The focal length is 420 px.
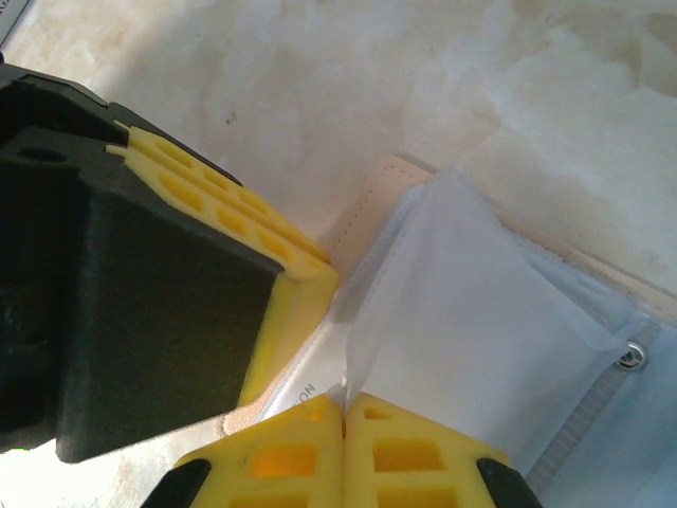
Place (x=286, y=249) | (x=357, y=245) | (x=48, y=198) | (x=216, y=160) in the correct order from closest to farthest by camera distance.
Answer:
(x=48, y=198) → (x=286, y=249) → (x=357, y=245) → (x=216, y=160)

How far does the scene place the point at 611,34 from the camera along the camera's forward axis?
0.111 meters

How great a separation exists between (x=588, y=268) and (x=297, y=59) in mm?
125

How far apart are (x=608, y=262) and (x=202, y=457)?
10.0cm

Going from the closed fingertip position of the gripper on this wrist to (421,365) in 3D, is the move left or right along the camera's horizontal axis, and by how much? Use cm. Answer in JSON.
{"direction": "right", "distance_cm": 2.2}

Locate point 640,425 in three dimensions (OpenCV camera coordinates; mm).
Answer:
(66, 36, 89)

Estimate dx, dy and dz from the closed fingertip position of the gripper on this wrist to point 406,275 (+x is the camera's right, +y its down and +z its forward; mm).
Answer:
(19, -30, 27)

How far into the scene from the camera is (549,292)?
0.103 m

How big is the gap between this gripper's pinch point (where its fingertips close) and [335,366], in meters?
0.034

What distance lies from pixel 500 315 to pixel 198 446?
0.361 feet

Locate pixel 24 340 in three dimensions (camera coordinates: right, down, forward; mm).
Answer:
(-53, 14, 70)

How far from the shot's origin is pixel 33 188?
0.061 metres

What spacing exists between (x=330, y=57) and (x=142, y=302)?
12.0 cm

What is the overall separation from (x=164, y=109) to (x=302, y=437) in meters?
0.171

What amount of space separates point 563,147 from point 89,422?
128 mm

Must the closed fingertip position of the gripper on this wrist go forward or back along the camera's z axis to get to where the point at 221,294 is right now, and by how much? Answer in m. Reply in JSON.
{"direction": "back", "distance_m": 0.018}

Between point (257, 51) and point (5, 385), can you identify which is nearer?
point (5, 385)

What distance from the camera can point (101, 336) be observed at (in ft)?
0.227

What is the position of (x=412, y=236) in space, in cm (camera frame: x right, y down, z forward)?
(2.1, -0.6, 12.2)

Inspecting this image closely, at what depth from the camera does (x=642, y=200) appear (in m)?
0.101

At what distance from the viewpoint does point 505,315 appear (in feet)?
0.345

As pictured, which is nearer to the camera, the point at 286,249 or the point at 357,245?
the point at 286,249

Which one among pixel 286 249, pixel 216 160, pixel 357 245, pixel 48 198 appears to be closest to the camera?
pixel 48 198

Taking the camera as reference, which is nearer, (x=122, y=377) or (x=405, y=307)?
(x=122, y=377)

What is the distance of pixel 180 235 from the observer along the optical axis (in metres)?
0.067

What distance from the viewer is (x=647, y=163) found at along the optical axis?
10.2cm

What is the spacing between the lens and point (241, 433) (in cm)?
7.2
